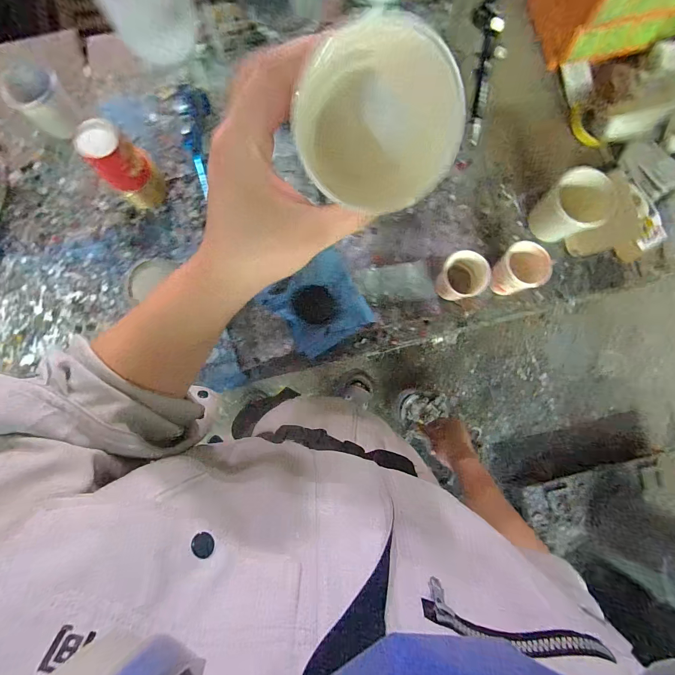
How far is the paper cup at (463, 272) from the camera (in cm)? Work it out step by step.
Opposite edges: (437, 276), (491, 276)
Real span ~ 9.0 cm
Span in pixels = 491 - 437 = 54 px
Focal length ~ 340 px
Depth = focal length * real span / span in pixels = 340 * 9.0 / 54 = 56.7 cm
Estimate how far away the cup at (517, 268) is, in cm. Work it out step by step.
Opposite edges: (492, 268), (552, 268)
Real span ~ 9.9 cm
Span in pixels = 552 - 492 = 60 px
Depth = focal length * real span / span in pixels = 340 * 9.9 / 60 = 56.1 cm
